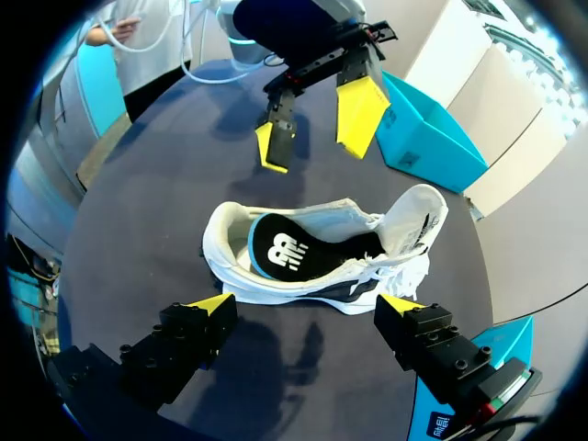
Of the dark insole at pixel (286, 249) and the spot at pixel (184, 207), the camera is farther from the spot at pixel (184, 207).
